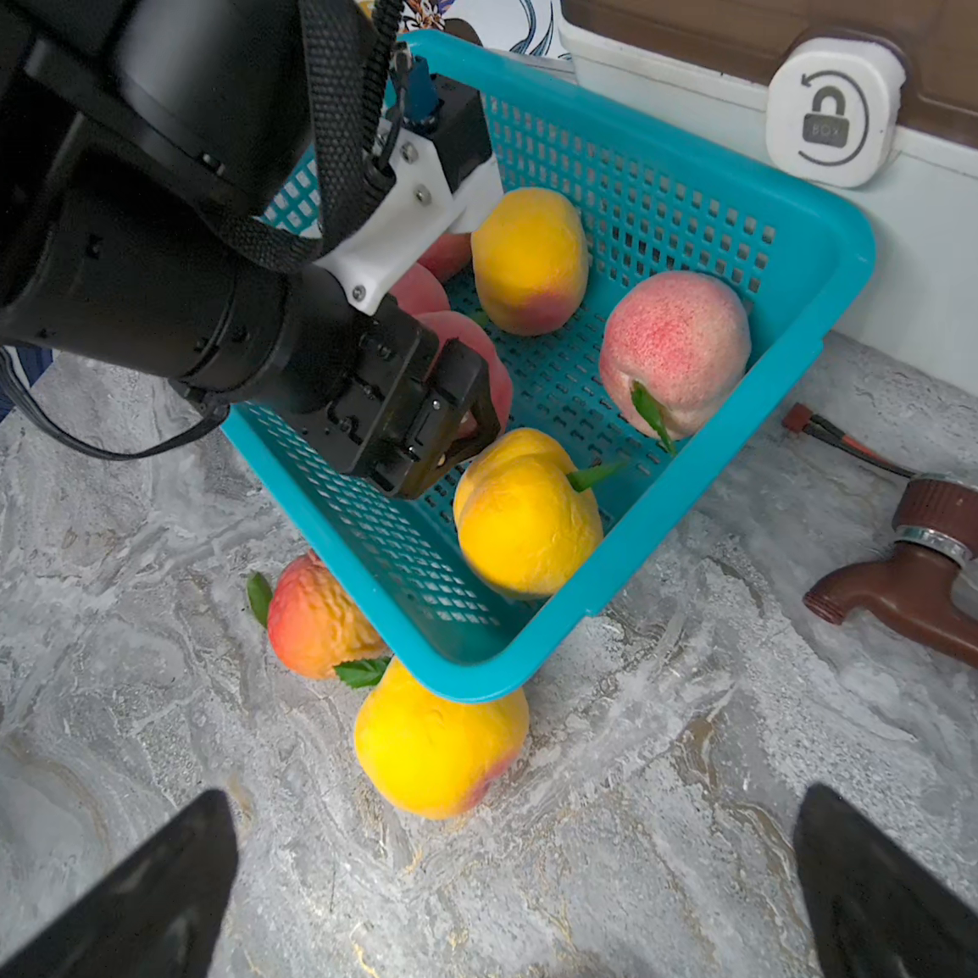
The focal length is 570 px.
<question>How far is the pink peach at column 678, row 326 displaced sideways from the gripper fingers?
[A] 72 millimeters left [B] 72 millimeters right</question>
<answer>B</answer>
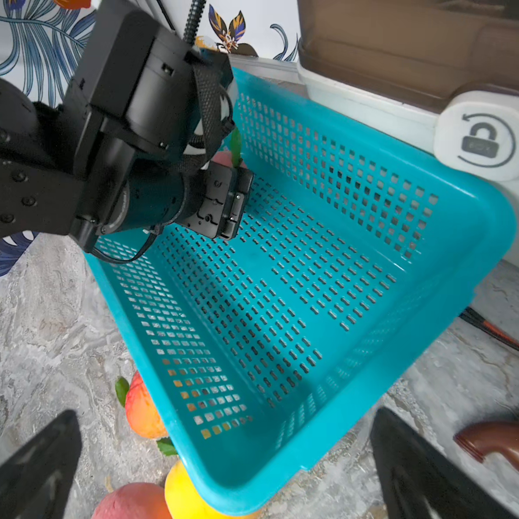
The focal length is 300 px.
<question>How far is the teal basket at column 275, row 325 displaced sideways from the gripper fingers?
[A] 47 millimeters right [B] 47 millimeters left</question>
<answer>A</answer>
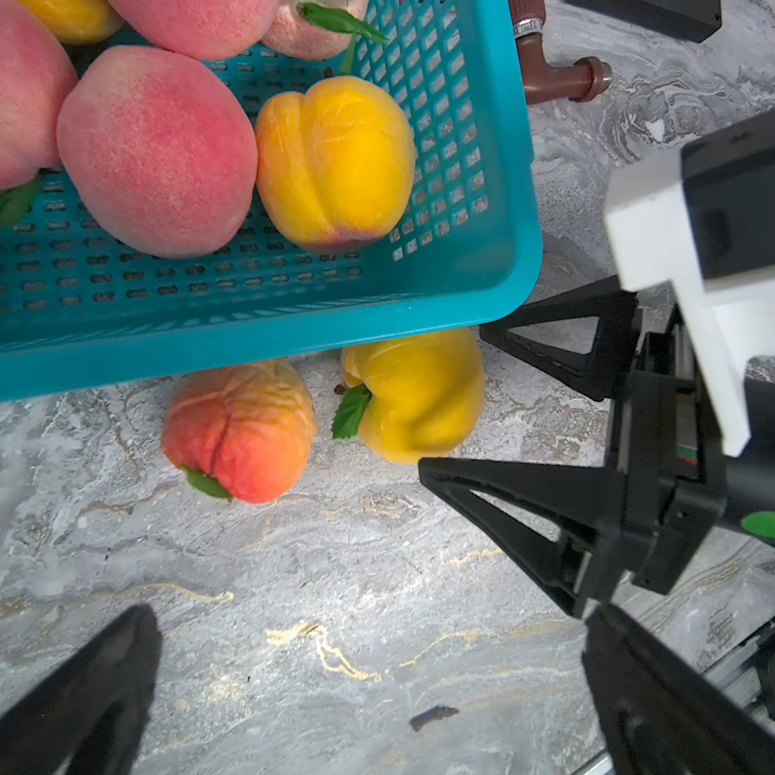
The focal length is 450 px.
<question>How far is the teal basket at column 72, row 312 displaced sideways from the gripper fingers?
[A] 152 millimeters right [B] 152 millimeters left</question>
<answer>B</answer>
